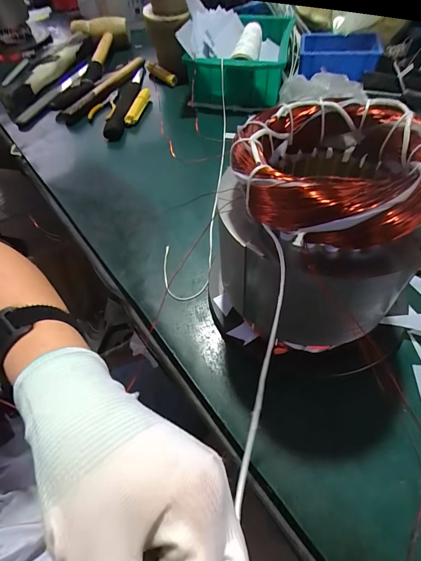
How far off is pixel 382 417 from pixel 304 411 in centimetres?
6.3

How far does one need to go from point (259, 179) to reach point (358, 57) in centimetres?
55.7

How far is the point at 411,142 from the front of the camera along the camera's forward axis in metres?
0.197

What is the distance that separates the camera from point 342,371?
276 mm

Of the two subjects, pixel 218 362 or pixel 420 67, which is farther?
pixel 420 67

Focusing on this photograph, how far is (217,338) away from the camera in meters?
0.315

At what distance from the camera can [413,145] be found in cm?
19.7

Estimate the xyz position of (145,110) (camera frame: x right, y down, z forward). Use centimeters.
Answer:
(-12.2, -31.8, 59.0)

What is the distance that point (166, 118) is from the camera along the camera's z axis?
2.032ft

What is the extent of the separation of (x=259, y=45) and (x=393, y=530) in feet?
2.302

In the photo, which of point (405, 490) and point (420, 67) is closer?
point (405, 490)

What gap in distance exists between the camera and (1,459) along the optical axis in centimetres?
22.6

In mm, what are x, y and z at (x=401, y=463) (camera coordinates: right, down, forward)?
(146, 140, 240)

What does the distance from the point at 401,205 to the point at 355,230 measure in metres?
0.025

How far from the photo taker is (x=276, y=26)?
2.085 feet

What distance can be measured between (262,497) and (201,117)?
57.7cm

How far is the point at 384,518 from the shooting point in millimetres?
221

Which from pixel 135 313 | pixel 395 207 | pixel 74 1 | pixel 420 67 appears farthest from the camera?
pixel 74 1

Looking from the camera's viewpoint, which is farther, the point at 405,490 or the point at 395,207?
the point at 405,490

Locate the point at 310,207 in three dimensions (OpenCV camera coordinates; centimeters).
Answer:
(5.3, -3.8, 16.6)

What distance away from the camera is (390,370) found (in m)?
0.275

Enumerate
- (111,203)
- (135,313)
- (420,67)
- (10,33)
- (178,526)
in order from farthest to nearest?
(10,33) > (420,67) > (111,203) > (135,313) > (178,526)

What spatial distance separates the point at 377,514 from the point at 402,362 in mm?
121
